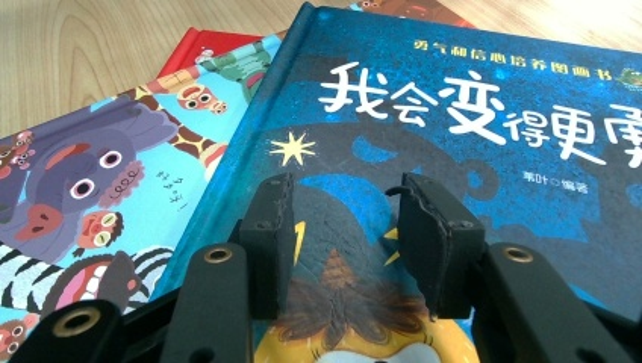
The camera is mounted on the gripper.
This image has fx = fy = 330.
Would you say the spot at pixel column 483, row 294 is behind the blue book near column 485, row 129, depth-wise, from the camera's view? No
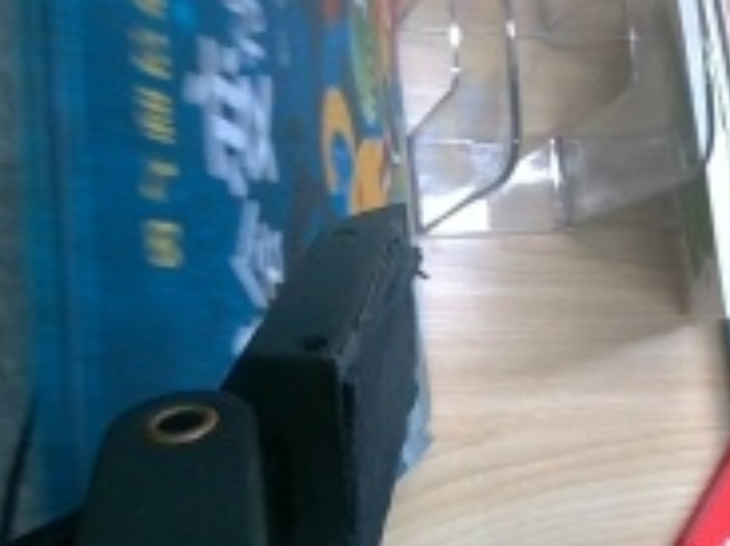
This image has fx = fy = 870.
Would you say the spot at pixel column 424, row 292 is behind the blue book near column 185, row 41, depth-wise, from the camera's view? Yes
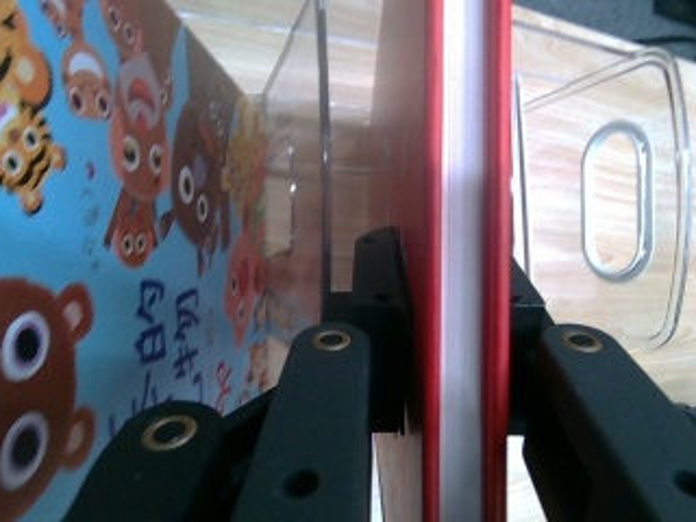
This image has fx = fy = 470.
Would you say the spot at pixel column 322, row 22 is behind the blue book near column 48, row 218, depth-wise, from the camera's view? Yes
